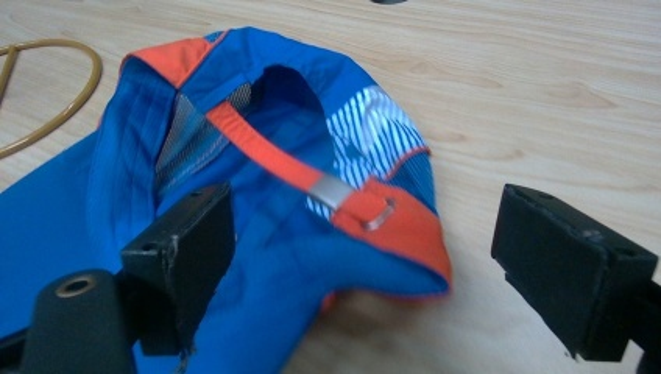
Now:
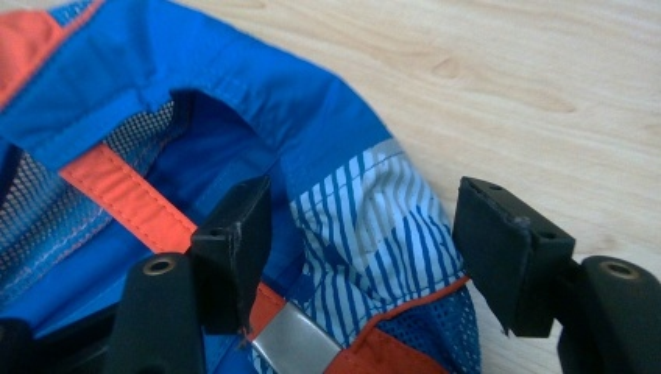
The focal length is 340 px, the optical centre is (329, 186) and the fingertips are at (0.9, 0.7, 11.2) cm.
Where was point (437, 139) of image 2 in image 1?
[412, 106]
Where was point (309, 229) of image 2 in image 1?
[337, 135]
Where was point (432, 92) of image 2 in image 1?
[410, 82]
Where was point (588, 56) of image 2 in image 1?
[513, 56]
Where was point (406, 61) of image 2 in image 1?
[393, 66]
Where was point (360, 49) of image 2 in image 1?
[364, 60]
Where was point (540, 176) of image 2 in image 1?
[477, 122]
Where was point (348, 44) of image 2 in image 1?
[356, 58]
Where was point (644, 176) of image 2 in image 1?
[543, 119]
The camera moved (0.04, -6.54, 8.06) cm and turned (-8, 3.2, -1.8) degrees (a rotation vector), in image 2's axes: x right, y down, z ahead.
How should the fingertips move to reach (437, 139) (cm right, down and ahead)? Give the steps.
Match in image 1: (412, 106)
Lens distortion: small
With the camera's turn undone = (412, 106) rotated by (8, -3.2, 1.8) degrees = (399, 58)
Disparity in y = 58 - 139 = -81 px
Pixels from centre = 58 - 186 = -128 px
Depth = (focal length * move down - pixels from centre * move ahead) / disparity = (340 * (-6.54) - (-128) * 8.06) / (-81) = (-2223.6 - (-1031.68)) / (-81) = -1191.92 / (-81) = 14.7 cm
Right of the camera = (x - centre x) * depth / focal length = (437 - 329) * 14.7 / 340 = 4.7 cm
Down from the camera = (y - centre y) * depth / focal length = (139 - 186) * 14.7 / 340 = -2.0 cm
Offset = (right, down, depth) - fingertips = (4.7, -2.0, 14.7) - (0.9, 0.7, 11.2) = (3.8, -2.7, 3.5) cm
Between the fingers? no
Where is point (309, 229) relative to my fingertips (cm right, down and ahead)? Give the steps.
Match in image 1: (337, 135)
Lens distortion: small
With the camera's turn undone = (337, 135) rotated by (8, -3.2, 1.8) degrees = (320, 85)
Disparity in y = 85 - 229 = -144 px
Pixels from centre = 85 - 186 = -101 px
Depth = (focal length * move down - pixels from centre * move ahead) / disparity = (340 * (-6.54) - (-101) * 8.06) / (-144) = (-2223.6 - (-814.06)) / (-144) = -1409.54 / (-144) = 9.8 cm
Right of the camera = (x - centre x) * depth / focal length = (309 - 329) * 9.8 / 340 = -0.6 cm
Down from the camera = (y - centre y) * depth / focal length = (229 - 186) * 9.8 / 340 = 1.2 cm
Offset = (right, down, depth) - fingertips = (-0.6, 1.2, 9.8) - (0.9, 0.7, 11.2) = (-1.5, 0.5, -1.4) cm
Between the fingers? yes
